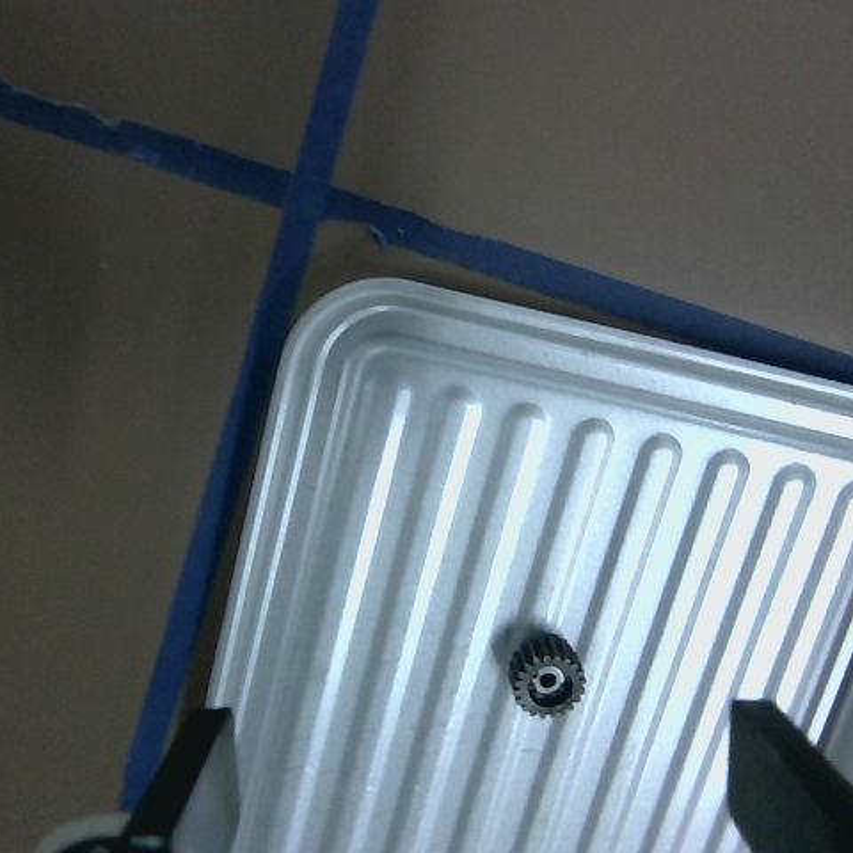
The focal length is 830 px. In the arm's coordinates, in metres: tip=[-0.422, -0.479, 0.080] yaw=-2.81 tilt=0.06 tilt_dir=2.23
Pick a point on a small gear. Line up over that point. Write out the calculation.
Small gear: pixel (548, 679)
Where the gripper would land: (451, 574)
Error right in the picture ≈ 0.027 m
Error up in the picture ≈ -0.032 m
Picture right, in the arm's axes = (cos(yaw), sin(yaw)) = (cos(-2.81), sin(-2.81)) = (-0.946, -0.326)
Picture up, in the arm's axes = (-sin(yaw), cos(yaw)) = (0.326, -0.946)
Move = error right × picture right + error up × picture up = 0.027 × (-0.946, -0.326) + (-0.032) × (0.326, -0.946) = (-0.036, 0.021) m
Target = tip + move = (-0.422, -0.479) + (-0.036, 0.021) = (-0.458, -0.458) m
Distance to move = √((-0.036)² + 0.021²) = 0.042 m
Already lined up (within 0.02 m)? 0.042 ≥ 0.02, so no
